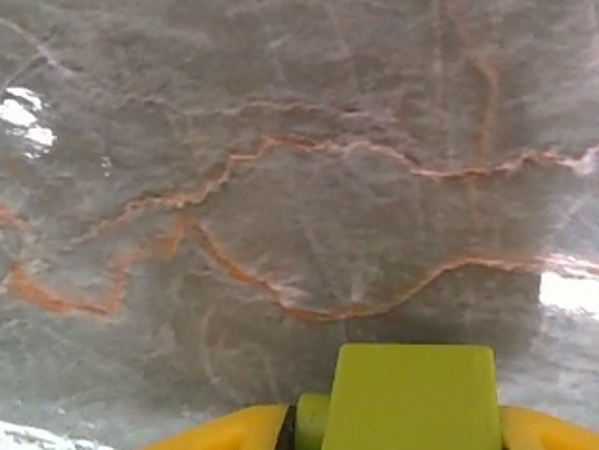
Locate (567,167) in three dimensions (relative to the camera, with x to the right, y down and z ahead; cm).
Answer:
(3.2, -0.7, 8.8)

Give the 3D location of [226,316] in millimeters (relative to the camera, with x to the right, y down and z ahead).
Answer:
(-9, 12, 98)

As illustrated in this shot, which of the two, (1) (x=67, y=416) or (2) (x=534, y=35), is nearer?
(2) (x=534, y=35)

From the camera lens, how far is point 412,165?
0.289 feet

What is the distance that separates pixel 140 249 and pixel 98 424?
2.8 cm

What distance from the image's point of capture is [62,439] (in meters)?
0.11

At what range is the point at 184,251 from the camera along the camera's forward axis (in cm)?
9.4

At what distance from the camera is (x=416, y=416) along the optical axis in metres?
0.09

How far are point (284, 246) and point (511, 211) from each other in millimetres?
28

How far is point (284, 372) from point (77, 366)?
27 mm

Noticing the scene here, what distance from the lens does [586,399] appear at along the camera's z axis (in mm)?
104

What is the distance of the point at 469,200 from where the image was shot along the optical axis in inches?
3.55

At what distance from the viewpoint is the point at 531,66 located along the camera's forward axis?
0.08 meters

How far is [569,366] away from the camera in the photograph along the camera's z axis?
10.2 cm

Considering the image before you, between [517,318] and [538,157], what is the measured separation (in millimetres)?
23

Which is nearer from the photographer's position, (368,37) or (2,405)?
(368,37)

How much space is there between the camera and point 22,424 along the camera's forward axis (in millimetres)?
107

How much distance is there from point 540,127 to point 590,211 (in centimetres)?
1.4

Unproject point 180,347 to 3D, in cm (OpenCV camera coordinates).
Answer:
(-1.5, 1.6, 10.1)

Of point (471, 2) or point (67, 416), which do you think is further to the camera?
point (67, 416)
